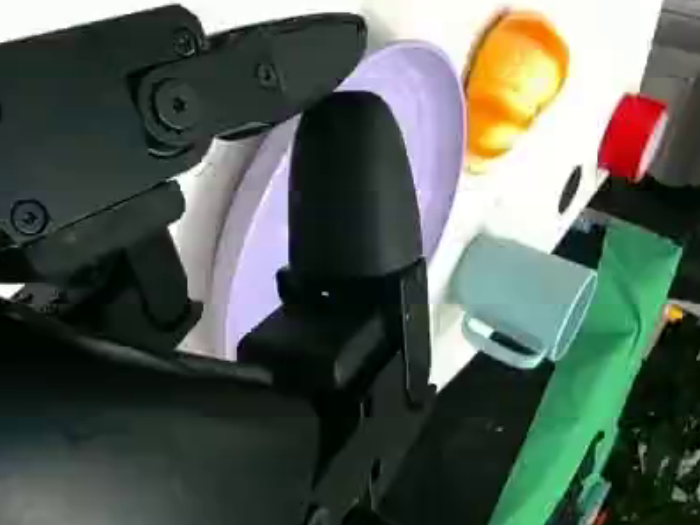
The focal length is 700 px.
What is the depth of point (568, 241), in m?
1.142
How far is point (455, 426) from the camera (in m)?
0.960
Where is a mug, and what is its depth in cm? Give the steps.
Location: (518, 292)
Edge pixels: (452, 278), (579, 329)
Span in the image = √((579 − 452)² + (329 − 278)²) = 137 px
True span ≈ 11.4 cm
Distance = focal length × true span ÷ span in the image = 700 × 11.4 ÷ 137 = 58.2 cm
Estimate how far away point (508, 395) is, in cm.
100.1
